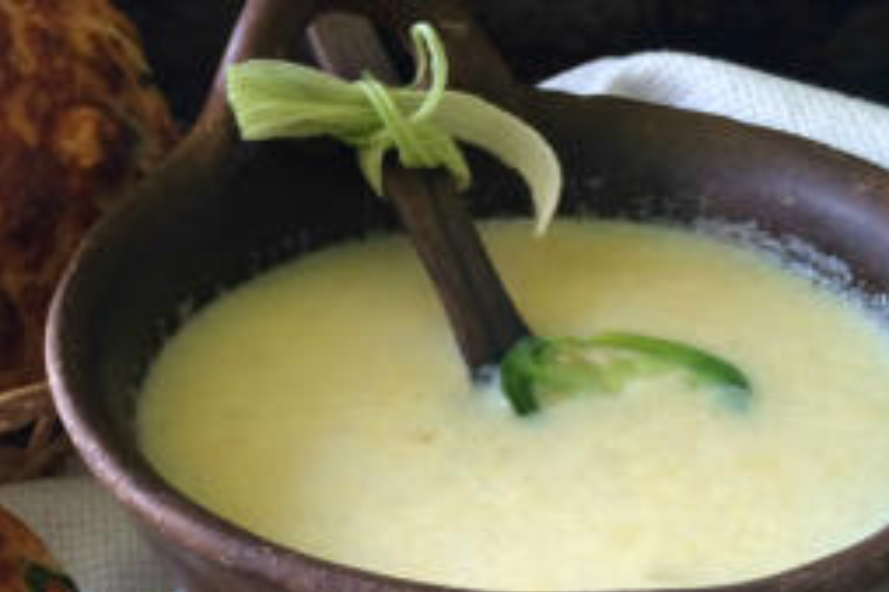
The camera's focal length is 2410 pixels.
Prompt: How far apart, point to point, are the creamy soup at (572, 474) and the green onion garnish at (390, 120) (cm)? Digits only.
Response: 8.9

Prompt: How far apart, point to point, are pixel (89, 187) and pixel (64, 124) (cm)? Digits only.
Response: 1.4

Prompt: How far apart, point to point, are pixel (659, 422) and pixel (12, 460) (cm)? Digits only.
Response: 13.8

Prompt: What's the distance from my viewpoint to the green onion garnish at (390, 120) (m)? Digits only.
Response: 0.479

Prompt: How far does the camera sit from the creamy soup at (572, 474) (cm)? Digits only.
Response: 43.4

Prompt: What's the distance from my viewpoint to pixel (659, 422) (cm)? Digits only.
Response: 44.5

